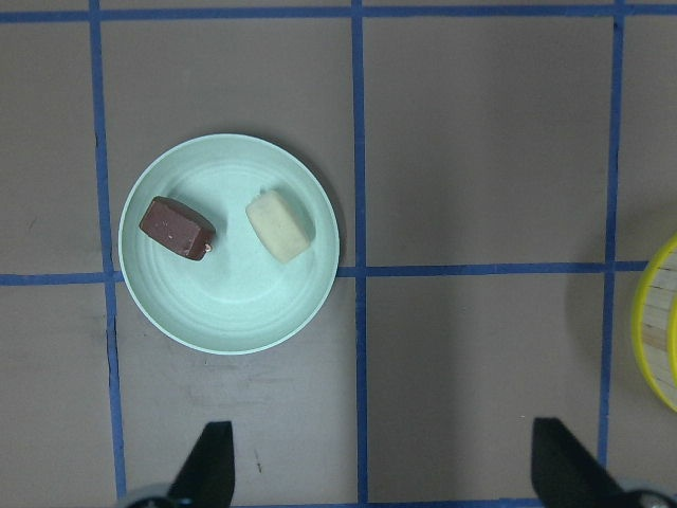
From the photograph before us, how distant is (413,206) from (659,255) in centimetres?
24.0

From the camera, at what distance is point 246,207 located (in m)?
0.44

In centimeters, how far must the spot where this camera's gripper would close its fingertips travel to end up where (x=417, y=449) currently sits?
36.5

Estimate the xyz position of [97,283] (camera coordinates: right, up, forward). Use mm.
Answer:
(-238, -29, 474)

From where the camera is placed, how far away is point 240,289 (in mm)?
472

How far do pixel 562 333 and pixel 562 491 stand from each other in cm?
39.0

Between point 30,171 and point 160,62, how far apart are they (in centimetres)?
16.2

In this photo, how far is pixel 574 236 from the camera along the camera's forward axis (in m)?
0.47

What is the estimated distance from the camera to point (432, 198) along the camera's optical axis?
47.0cm

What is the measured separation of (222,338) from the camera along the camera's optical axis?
0.47 meters

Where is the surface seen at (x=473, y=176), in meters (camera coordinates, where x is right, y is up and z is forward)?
(0.125, 0.074, 0.468)

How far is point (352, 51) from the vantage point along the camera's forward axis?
457 mm

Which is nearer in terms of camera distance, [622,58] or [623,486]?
[622,58]

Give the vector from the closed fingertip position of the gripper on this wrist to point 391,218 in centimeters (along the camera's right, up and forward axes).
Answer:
(3.5, 9.2, 31.1)

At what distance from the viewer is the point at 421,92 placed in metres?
0.46

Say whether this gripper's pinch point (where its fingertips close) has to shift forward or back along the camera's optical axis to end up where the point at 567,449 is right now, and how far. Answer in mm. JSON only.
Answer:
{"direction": "back", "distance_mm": 35}

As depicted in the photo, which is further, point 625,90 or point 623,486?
point 623,486

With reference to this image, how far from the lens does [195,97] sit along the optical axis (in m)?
0.46

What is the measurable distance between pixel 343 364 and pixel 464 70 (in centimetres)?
30.5

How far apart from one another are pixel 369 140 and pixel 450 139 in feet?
0.25

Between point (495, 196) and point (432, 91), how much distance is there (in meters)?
0.12

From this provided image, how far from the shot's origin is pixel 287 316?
1.533 feet

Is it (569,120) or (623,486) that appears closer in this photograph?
(569,120)

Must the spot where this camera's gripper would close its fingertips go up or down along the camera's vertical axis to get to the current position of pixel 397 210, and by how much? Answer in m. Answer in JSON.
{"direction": "up", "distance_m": 0.100}

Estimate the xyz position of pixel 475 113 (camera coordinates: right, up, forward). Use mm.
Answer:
(125, 132, 463)
